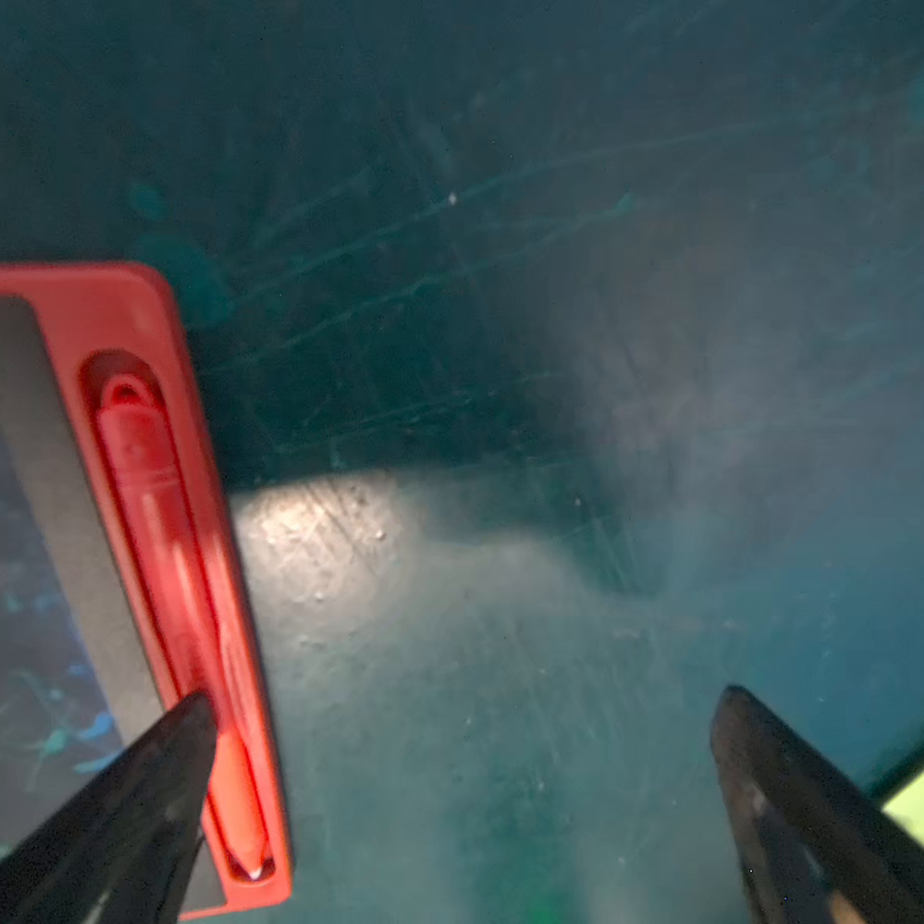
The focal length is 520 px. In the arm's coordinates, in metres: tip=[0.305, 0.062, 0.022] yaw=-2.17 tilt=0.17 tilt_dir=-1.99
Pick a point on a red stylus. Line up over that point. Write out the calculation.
Red stylus: pixel (185, 606)
Spot straight below the gripper: (444, 666)
Offset right in the image ≈ -0.044 m
Offset up in the image ≈ 0.024 m
Image right, in the arm's axes = (cos(yaw), sin(yaw)) = (cos(-2.17), sin(-2.17)) = (-0.564, -0.826)
Image up, in the arm's axes = (-sin(yaw), cos(yaw)) = (0.826, -0.564)
Move = offset right × image right + offset up × image up = -0.044 × (-0.564, -0.826) + 0.024 × (0.826, -0.564) = (0.045, 0.023) m
New position = tip + move = (0.305, 0.062) + (0.045, 0.023) = (0.350, 0.085) m
Length of the move = √(0.045² + 0.023²) = 0.051 m
Lined up already (within 0.02 m)? 0.051 ≥ 0.02, so no
